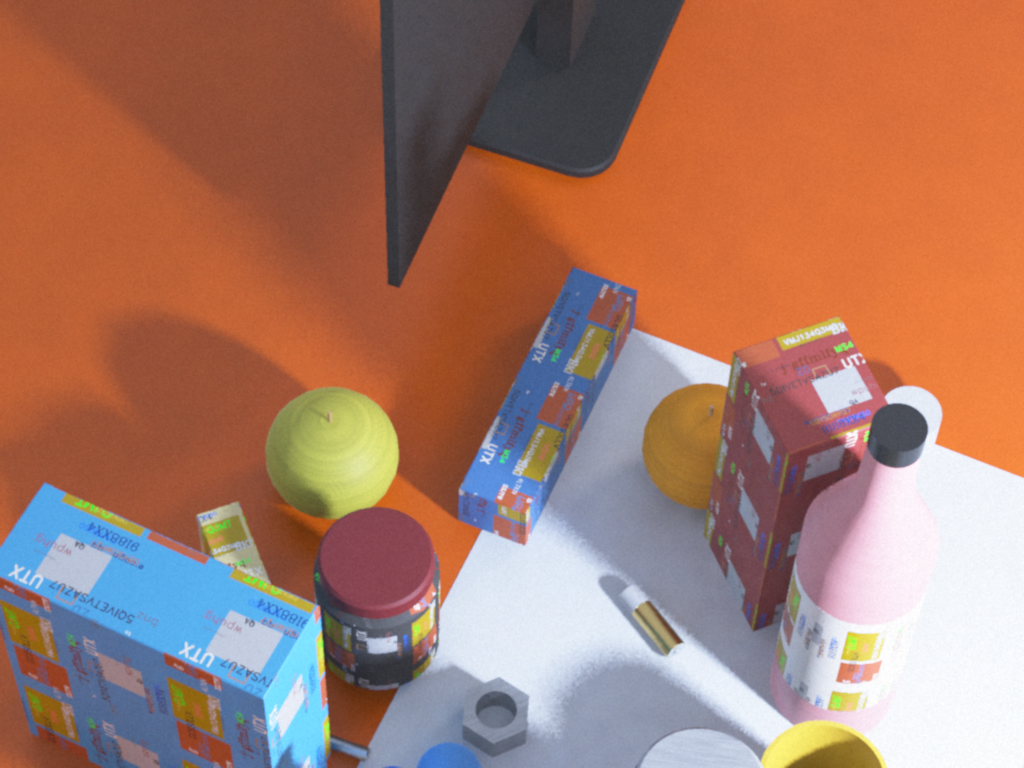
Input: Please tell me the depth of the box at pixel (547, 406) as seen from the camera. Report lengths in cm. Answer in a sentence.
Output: By my estimate, the box at pixel (547, 406) is 177 cm from the camera.
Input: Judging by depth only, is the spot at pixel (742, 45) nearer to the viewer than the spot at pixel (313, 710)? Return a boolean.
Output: False
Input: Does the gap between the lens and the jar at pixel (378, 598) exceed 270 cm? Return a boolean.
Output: False
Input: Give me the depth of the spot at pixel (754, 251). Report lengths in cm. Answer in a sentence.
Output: By my estimate, the spot at pixel (754, 251) is 189 cm from the camera.
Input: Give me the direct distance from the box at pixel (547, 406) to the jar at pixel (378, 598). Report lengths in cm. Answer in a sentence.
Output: The segment joining the box at pixel (547, 406) and the jar at pixel (378, 598) has a length of 21 cm.
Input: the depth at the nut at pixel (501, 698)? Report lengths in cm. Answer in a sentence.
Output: The z-distance from the camera to the nut at pixel (501, 698) is 169 cm.
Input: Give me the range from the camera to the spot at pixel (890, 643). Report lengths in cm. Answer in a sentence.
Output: By my estimate, the spot at pixel (890, 643) is 160 cm from the camera.
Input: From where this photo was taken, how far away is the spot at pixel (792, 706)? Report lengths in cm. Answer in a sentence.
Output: In camera coordinates, the spot at pixel (792, 706) has a depth of 168 cm.
